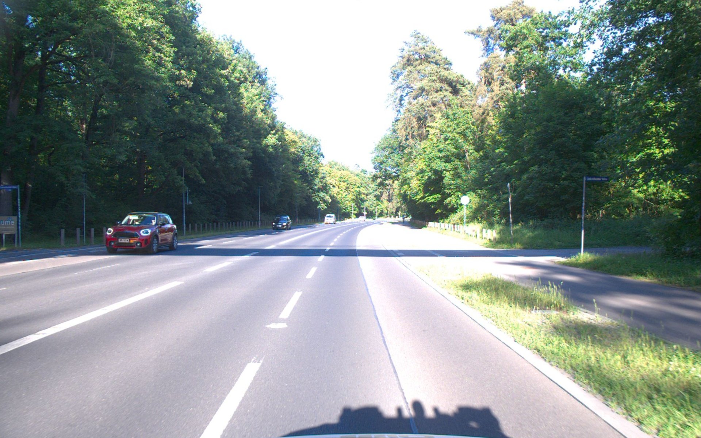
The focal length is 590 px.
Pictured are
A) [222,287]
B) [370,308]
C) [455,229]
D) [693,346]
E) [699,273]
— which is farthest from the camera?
[455,229]

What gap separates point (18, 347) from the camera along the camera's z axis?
679cm

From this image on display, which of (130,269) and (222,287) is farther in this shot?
(130,269)

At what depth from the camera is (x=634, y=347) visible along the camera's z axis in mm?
6523

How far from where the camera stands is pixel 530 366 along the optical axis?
630 cm

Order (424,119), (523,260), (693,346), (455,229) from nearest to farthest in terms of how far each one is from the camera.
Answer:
(693,346) → (523,260) → (455,229) → (424,119)

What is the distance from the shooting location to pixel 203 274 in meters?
15.6

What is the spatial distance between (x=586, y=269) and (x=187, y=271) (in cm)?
1157

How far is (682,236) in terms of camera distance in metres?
17.6

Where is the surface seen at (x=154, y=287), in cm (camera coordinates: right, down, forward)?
(-442, 150, 1295)

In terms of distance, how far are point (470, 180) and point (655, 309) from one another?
49.0 meters

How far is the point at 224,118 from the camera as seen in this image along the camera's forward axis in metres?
46.8

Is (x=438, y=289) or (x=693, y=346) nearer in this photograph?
(x=693, y=346)

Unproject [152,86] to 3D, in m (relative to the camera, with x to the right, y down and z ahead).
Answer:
(-9.26, -5.57, 26.72)

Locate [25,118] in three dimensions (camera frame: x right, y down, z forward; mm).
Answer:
(-19671, -5521, 35032)

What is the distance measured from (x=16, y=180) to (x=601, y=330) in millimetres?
31091

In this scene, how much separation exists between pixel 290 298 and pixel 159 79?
21143mm

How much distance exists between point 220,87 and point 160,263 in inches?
1275

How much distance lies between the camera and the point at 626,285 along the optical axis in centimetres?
1330

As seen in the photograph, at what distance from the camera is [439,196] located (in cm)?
6330

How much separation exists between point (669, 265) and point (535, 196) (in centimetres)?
2141

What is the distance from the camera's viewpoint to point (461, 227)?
4479cm

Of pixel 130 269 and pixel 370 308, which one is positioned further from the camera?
pixel 130 269
